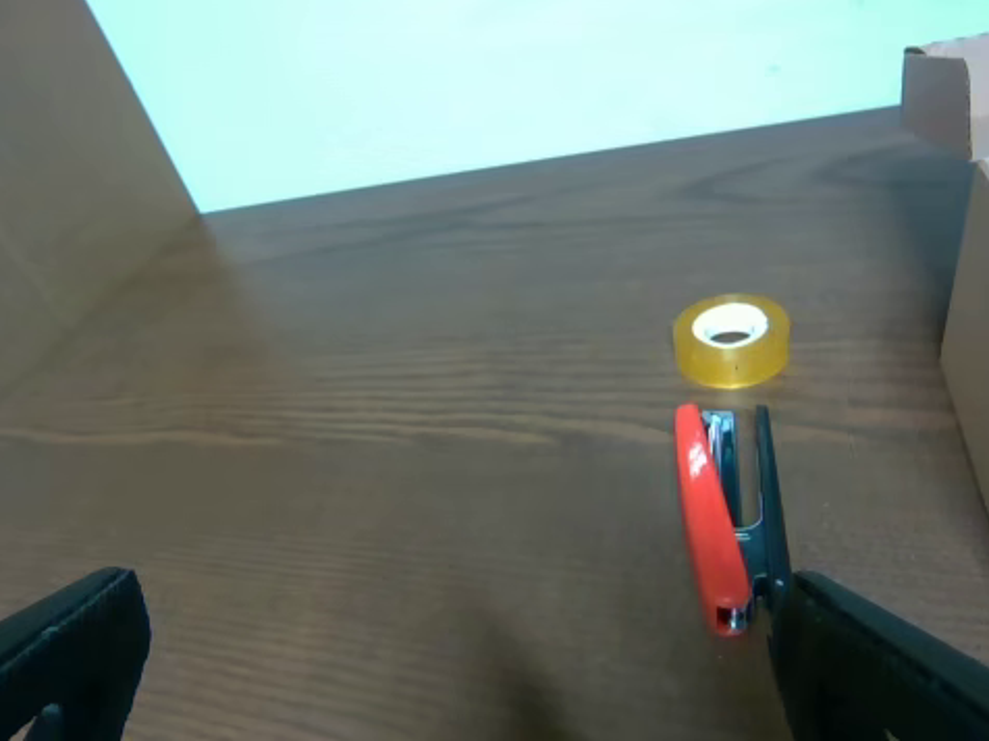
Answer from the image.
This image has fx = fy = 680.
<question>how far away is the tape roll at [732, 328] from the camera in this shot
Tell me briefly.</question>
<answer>Somewhere near 343 millimetres.</answer>
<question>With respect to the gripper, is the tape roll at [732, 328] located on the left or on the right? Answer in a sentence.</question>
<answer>That's right.</answer>
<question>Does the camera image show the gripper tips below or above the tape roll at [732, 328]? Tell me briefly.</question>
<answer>The gripper tips appear below the tape roll at [732, 328] in the camera image.</answer>
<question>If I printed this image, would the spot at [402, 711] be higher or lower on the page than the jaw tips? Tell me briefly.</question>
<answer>The spot at [402, 711] is lower in the image.</answer>
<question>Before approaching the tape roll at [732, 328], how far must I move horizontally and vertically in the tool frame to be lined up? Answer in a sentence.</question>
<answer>Shift 142 millimetres to the right and 61 millimetres down.</answer>
